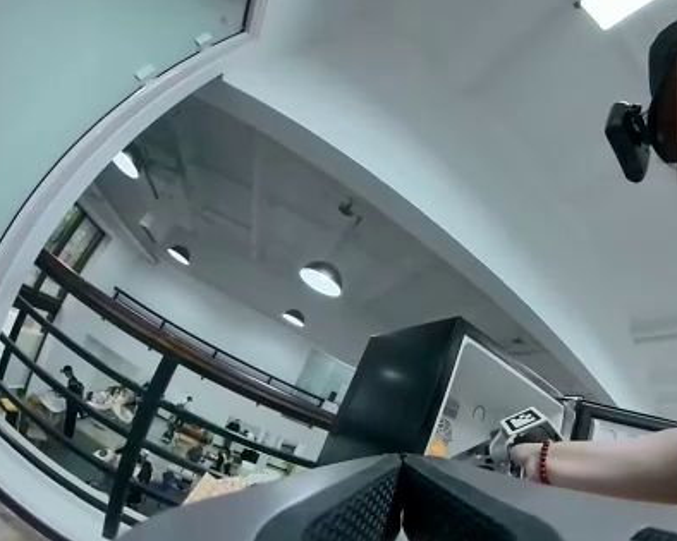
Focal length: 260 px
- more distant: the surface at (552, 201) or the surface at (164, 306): The surface at (164, 306)
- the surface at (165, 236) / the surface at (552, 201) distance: 6.41 m
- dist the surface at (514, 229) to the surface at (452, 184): 0.68 m
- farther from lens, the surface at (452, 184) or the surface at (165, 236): The surface at (165, 236)
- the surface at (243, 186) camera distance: 3.71 m
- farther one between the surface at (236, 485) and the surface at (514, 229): The surface at (514, 229)
